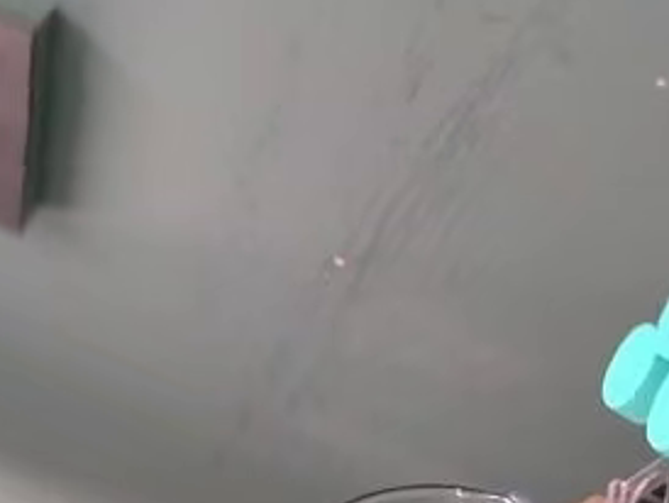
Query: How much is the distance from pixel <428, 435> to pixel <157, 25> (cm)?
Result: 55.3cm or so.
Query: Verify: pixel <428, 435> has smaller depth from the camera than pixel <140, 18>. Return a boolean.
Result: false
Query: How far apart are pixel <76, 199> and pixel <379, 448> in real space, point to point (cm)?
Result: They're about 45.1cm apart.
Query: Please tell me the depth of pixel <379, 448> as seen from the camera. Measure in cm.
Result: 112.4cm, roughly.
Query: Give me the direct distance from pixel <438, 418> to pixel <140, 18>. Measure in cm.
Result: roughly 53.4cm
Query: From where this photo was taken, how far away is pixel <157, 25> (cm)?
Result: 76.4cm, roughly.
Query: Tell me how far into the scene pixel <76, 199> sits, measured from the camera. Measure in cm.
Result: It's about 94.7cm away.
